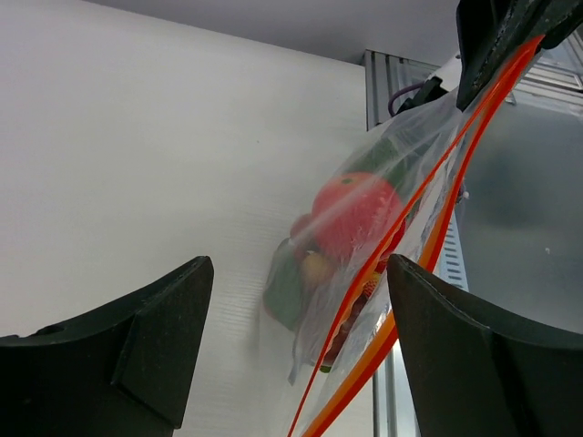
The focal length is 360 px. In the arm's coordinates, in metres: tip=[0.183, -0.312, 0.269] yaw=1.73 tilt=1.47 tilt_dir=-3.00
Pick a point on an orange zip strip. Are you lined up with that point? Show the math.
Orange zip strip: pixel (515, 67)
Where the gripper would land, going straight down: (258, 376)
Gap right in the picture ≈ 0.088 m
Gap up in the picture ≈ 0.075 m
Picture right, in the arm's axes = (cos(yaw), sin(yaw)) = (cos(1.73), sin(1.73)) = (-0.159, 0.987)
Picture up, in the arm's axes = (-sin(yaw), cos(yaw)) = (-0.987, -0.159)
Move = gap right * picture right + gap up * picture up = 0.088 * (-0.159, 0.987) + 0.075 * (-0.987, -0.159) = (-0.088, 0.075) m
Goal = tip + move = (0.183, -0.312) + (-0.088, 0.075) = (0.095, -0.237) m
Distance to move = sqrt((-0.088)^2 + 0.075^2) = 0.116 m
Lined up (within 0.02 m)? 0.116 >= 0.02, so no
